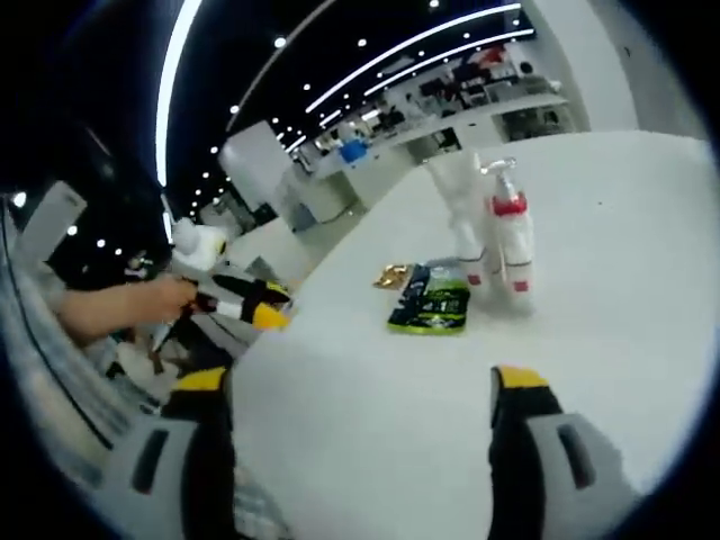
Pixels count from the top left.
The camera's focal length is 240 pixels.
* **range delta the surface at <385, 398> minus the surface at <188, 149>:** -269 cm
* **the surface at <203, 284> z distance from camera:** 26 cm
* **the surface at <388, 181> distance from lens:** 267 cm
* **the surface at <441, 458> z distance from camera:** 15 cm
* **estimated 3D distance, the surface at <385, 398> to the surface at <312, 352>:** 17 cm
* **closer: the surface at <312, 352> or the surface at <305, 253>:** the surface at <312, 352>
